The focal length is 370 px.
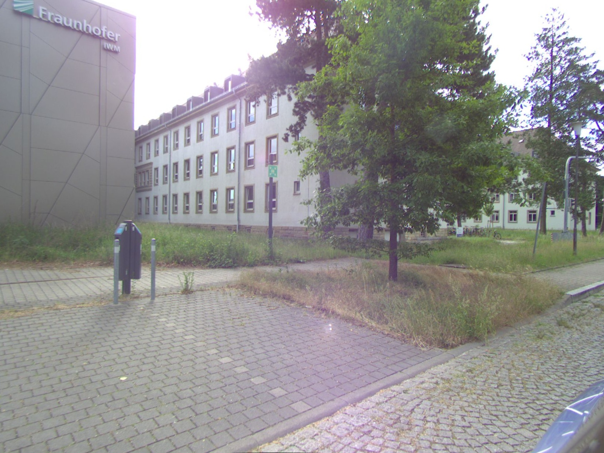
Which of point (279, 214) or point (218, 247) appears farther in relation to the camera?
point (279, 214)

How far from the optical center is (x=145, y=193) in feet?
157

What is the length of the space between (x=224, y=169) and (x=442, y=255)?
23800mm

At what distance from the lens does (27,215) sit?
13.6m

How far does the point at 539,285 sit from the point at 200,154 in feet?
109

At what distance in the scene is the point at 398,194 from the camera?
810cm

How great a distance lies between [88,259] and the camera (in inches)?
409

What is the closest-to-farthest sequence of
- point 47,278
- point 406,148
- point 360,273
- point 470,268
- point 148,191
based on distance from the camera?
point 406,148, point 47,278, point 360,273, point 470,268, point 148,191

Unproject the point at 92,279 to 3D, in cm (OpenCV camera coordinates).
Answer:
(-473, 116, 817)

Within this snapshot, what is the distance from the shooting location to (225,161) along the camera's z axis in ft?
108

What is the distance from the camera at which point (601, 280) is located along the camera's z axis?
33.4 ft

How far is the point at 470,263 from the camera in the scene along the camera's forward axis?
11933mm

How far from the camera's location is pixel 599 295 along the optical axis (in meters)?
8.81

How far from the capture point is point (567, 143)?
4611cm

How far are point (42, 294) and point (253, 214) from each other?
2328 cm

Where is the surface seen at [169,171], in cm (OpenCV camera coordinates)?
(-1524, -610, 4212)

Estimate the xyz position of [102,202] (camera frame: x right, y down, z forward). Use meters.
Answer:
(-8.51, -0.97, 15.42)

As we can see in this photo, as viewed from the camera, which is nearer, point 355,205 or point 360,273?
point 355,205

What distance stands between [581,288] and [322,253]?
7.65 metres

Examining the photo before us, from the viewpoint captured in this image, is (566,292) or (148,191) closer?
(566,292)

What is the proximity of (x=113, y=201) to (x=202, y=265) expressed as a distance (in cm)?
752

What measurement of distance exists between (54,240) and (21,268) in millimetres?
2217

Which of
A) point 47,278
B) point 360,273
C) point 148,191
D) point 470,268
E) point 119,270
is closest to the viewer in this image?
point 119,270
